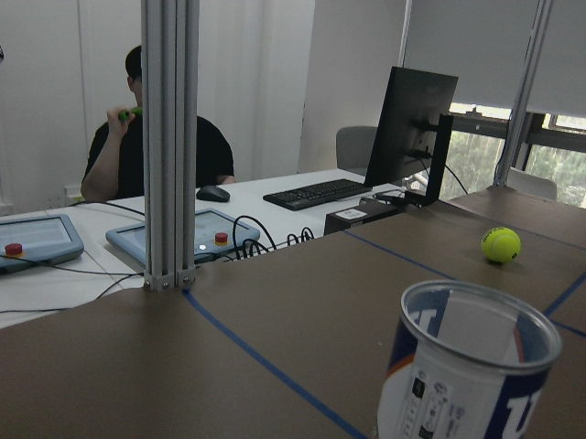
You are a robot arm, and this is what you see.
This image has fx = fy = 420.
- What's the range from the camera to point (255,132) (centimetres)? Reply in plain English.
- The distance between the lens and point (255,132) is 278 centimetres.
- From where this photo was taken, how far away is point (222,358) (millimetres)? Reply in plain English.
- Point (222,358) appears at a camera distance of 485 millimetres.
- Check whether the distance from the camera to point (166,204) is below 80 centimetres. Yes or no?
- yes
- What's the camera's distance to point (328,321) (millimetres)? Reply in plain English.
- The range from the camera to point (328,321) is 575 millimetres.
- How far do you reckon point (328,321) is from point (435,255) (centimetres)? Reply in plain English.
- As the crow flies, point (328,321) to point (435,255) is 34 centimetres.
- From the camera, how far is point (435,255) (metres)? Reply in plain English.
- The range from the camera to point (435,255) is 0.82 metres.
